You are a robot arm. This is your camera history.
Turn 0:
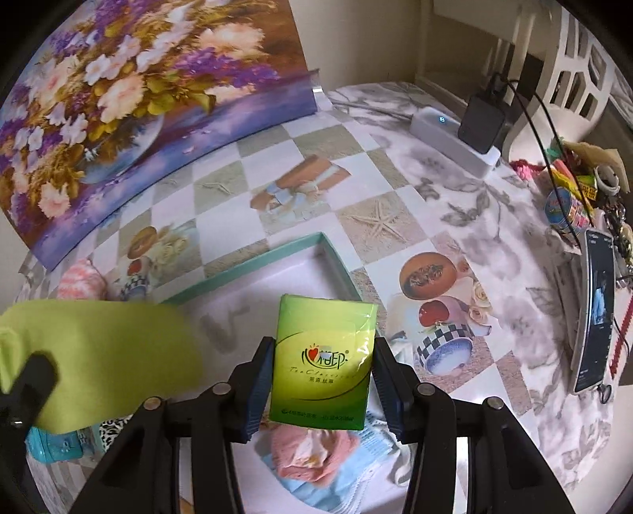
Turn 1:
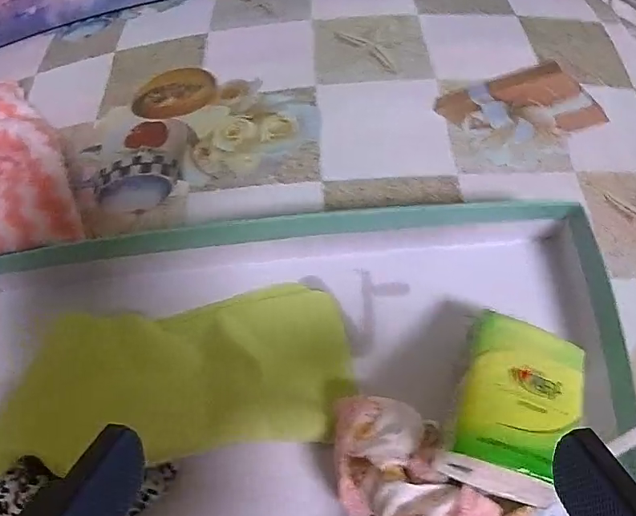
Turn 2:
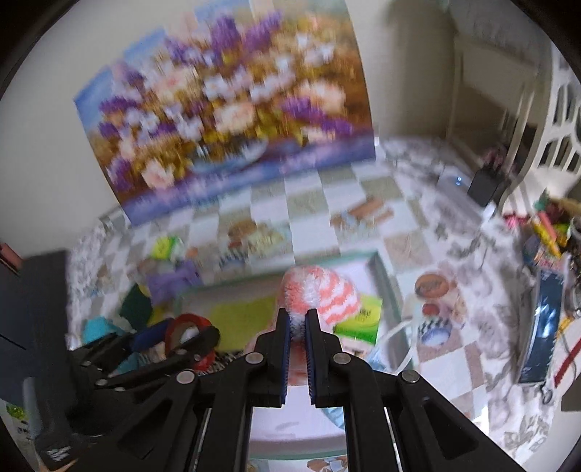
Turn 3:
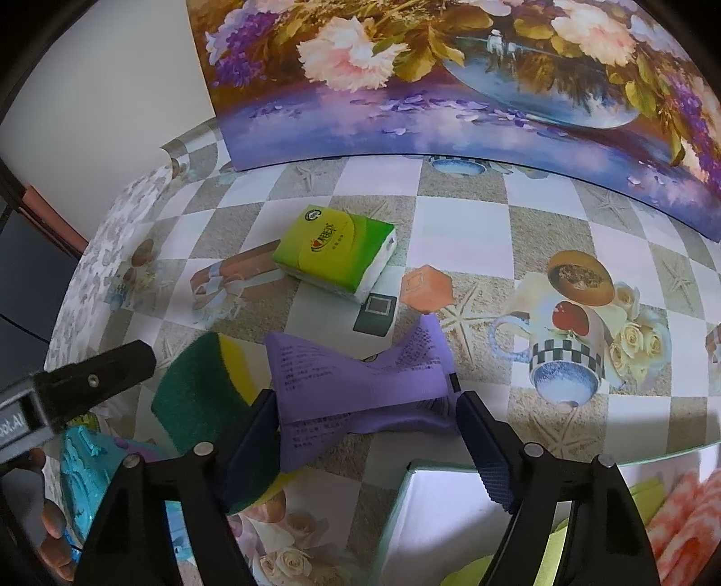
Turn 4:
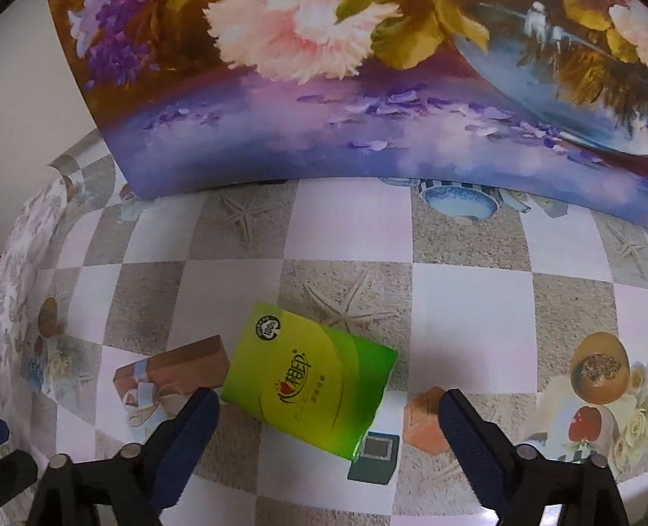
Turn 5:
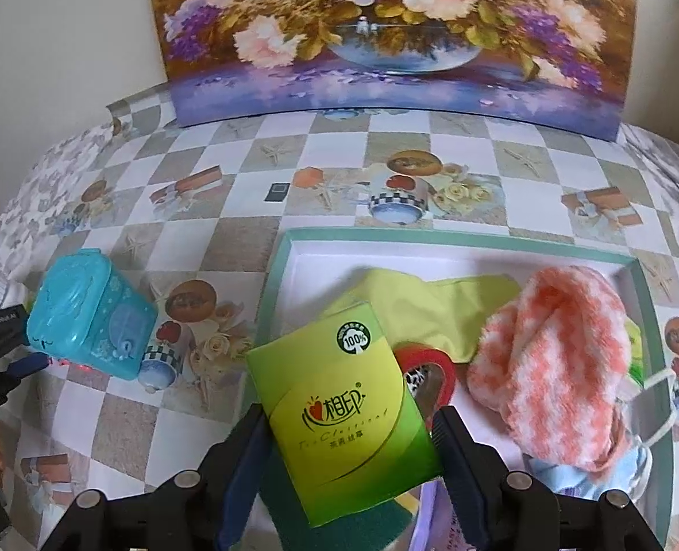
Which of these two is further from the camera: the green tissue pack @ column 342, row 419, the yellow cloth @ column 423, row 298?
The yellow cloth.

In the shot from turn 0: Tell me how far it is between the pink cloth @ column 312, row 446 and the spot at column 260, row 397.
2.4 inches.

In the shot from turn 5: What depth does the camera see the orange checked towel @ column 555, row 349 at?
6.5 inches.

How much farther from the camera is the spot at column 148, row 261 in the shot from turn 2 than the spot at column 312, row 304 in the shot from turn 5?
5.3 inches.

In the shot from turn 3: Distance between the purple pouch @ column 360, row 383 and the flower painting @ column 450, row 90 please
8.3 inches.

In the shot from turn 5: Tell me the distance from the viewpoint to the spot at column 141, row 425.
9.0 inches.

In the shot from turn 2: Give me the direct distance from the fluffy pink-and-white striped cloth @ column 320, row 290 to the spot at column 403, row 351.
6.4 inches.

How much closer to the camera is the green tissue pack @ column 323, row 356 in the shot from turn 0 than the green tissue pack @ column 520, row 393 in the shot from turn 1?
1.9 inches.

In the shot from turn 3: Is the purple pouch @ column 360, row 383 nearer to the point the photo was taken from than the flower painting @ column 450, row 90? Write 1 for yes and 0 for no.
1

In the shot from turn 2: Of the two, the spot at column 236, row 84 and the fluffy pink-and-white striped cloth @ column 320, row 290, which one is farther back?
The spot at column 236, row 84.

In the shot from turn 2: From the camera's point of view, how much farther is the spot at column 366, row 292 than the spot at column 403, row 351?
2.4 inches.

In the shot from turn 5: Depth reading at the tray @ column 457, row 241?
9.8 inches.

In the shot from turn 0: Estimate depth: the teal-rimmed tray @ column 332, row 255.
6.9 inches.

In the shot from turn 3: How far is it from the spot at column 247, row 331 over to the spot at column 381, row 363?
3.9 inches.

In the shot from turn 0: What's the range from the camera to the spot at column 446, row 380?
6.1 inches.

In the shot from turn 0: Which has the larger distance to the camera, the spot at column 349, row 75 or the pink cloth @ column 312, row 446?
The spot at column 349, row 75.

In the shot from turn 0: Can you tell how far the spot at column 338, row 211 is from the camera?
8.6 inches.

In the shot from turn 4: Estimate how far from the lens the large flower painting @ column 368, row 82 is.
4.8 inches.

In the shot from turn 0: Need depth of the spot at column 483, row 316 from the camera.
6.6 inches.

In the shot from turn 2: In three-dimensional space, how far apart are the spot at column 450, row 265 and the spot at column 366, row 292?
5.3 inches.

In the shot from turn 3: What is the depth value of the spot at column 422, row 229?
6.7 inches.

